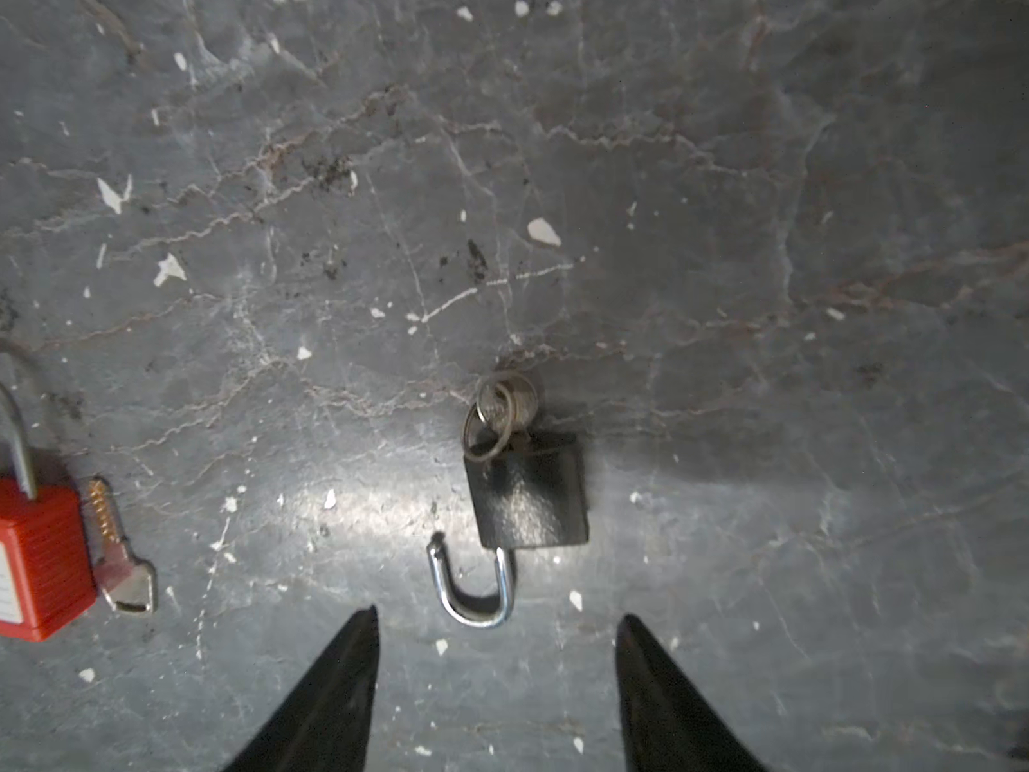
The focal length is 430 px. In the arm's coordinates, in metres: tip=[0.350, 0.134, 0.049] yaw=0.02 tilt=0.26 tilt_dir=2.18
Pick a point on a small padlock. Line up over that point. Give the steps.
Small padlock: at (525, 470)
Where the gripper would land: (507, 545)
Offset right in the image ≈ 0.004 m
Offset up in the image ≈ 0.022 m
Image right, in the arm's axes = (cos(yaw), sin(yaw)) = (cos(0.02), sin(0.02)) = (1.000, 0.020)
Image up, in the arm's axes = (-sin(yaw), cos(yaw)) = (-0.020, 1.000)
Move = offset right × image right + offset up × image up = 0.004 × (1.000, 0.020) + 0.022 × (-0.020, 1.000) = (0.004, 0.022) m
New position = tip + move = (0.350, 0.134) + (0.004, 0.022) = (0.354, 0.156) m
Length of the move = √(0.004² + 0.022²) = 0.022 m
Lined up already (within 0.02 m)? 0.022 ≥ 0.02, so no
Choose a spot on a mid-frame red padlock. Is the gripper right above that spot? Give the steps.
Mid-frame red padlock: at (6, 537)
Where the gripper would land: (507, 545)
Offset right in the image ≈ -0.160 m
Offset up in the image ≈ -0.006 m
Image right, in the arm's axes = (cos(yaw), sin(yaw)) = (cos(0.02), sin(0.02)) = (1.000, 0.020)
Image up, in the arm's axes = (-sin(yaw), cos(yaw)) = (-0.020, 1.000)
Move = offset right × image right + offset up × image up = -0.160 × (1.000, 0.020) + (-0.006) × (-0.020, 1.000) = (-0.160, -0.009) m
New position = tip + move = (0.350, 0.134) + (-0.160, -0.009) = (0.190, 0.125) m
Length of the move = √((-0.160)² + (-0.009)²) = 0.160 m
Lined up (within 0.02 m)? 0.160 ≥ 0.02, so no
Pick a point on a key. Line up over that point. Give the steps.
Key: at (126, 580)
Where the gripper would land: (507, 545)
Offset right in the image ≈ -0.143 m
Offset up in the image ≈ -0.033 m
Image right, in the arm's axes = (cos(yaw), sin(yaw)) = (cos(0.02), sin(0.02)) = (1.000, 0.020)
Image up, in the arm's axes = (-sin(yaw), cos(yaw)) = (-0.020, 1.000)
Move = offset right × image right + offset up × image up = -0.143 × (1.000, 0.020) + (-0.033) × (-0.020, 1.000) = (-0.142, -0.036) m
New position = tip + move = (0.350, 0.134) + (-0.142, -0.036) = (0.208, 0.098) m
Length of the move = √((-0.142)² + (-0.036)²) = 0.146 m
Lined up already (within 0.02 m)? 0.146 ≥ 0.02, so no
